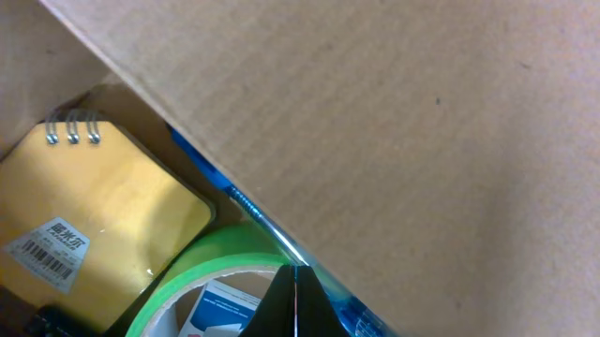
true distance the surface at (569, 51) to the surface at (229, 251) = 0.112 metres
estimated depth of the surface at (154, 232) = 0.133 metres
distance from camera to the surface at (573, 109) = 0.064 metres
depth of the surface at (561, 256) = 0.067 metres
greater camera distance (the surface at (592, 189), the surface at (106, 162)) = the surface at (106, 162)
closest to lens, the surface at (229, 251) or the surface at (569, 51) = the surface at (569, 51)
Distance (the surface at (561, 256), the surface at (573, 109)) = 0.032 metres
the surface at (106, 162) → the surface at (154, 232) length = 0.036 metres
